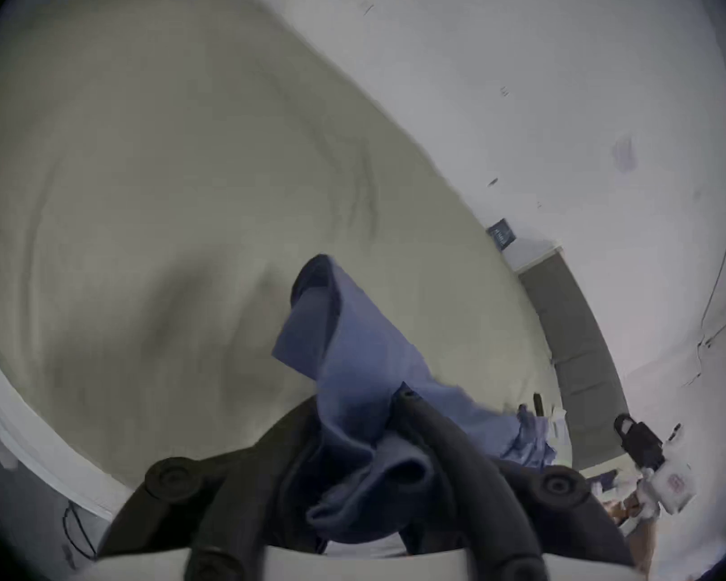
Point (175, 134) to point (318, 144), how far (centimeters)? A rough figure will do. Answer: Around 21 cm.
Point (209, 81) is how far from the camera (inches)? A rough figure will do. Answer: 8 in.
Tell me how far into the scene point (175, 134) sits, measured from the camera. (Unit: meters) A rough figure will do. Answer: The depth is 0.17 m.
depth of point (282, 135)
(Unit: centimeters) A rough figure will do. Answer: Around 28 cm.
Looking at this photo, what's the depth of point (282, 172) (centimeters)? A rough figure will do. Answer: 25 cm.
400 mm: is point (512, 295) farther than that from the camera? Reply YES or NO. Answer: YES
